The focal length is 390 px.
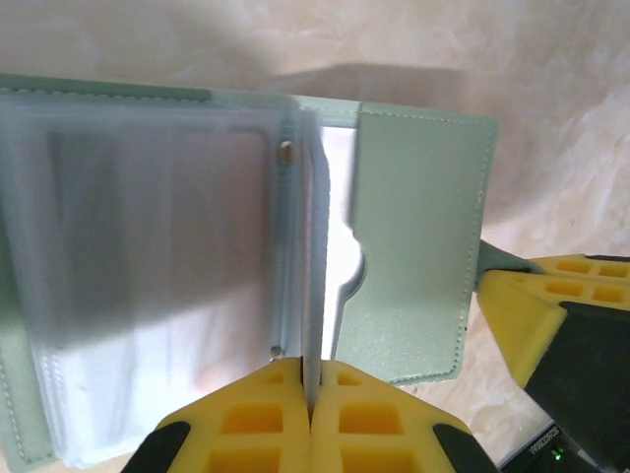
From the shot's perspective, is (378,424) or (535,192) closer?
(378,424)

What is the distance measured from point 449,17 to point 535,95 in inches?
2.84

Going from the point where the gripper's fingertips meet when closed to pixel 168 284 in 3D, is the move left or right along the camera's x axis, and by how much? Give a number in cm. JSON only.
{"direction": "left", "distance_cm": 4.0}

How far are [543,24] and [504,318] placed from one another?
0.432ft

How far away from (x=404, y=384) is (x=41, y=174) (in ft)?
0.45

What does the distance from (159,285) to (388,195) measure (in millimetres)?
75

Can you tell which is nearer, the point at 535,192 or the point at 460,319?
the point at 460,319

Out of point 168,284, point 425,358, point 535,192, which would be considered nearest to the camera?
point 168,284

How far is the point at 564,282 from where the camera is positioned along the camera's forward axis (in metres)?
0.13

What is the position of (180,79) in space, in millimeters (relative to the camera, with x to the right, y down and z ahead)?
(-33, -41, 99)

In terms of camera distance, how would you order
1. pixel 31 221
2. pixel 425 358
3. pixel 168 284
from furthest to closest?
pixel 425 358, pixel 168 284, pixel 31 221

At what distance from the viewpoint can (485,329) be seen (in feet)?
0.76

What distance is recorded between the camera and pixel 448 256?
142 mm

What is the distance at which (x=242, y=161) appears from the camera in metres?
0.11

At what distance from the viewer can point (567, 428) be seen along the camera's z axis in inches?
4.92

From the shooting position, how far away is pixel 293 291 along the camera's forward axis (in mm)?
128

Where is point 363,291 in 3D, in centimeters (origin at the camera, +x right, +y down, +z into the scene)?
(1.9, 1.8, 13.4)

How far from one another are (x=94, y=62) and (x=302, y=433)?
3.56 inches

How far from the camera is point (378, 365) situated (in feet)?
0.48

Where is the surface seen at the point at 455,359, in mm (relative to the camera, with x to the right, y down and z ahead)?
(60, 48, 156)

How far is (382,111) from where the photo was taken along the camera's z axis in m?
0.12

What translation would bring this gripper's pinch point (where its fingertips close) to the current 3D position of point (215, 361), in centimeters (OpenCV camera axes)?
(-3.1, 0.4, 2.9)

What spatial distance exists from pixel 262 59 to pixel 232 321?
7.8 centimetres

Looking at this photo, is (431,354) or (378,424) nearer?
(378,424)

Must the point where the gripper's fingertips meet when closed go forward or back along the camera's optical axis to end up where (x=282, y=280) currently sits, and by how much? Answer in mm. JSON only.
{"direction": "forward", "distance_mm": 33}

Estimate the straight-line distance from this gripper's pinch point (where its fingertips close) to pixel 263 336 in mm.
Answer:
39

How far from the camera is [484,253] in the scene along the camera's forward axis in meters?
0.15
